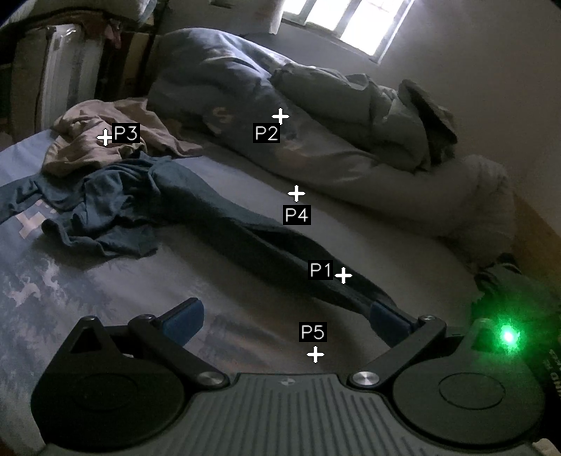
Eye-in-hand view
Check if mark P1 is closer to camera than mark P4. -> Yes
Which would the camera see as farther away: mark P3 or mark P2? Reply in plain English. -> For mark P3 versus mark P2, the deeper object is mark P2.
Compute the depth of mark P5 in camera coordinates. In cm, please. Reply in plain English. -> Relative to the camera, mark P5 sits at a depth of 32 cm.
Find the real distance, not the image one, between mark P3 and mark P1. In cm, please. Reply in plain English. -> Straight-line distance, mark P3 to mark P1: 51 cm.
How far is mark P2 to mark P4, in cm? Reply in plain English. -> Measured point to point, mark P2 and mark P4 are 21 cm apart.
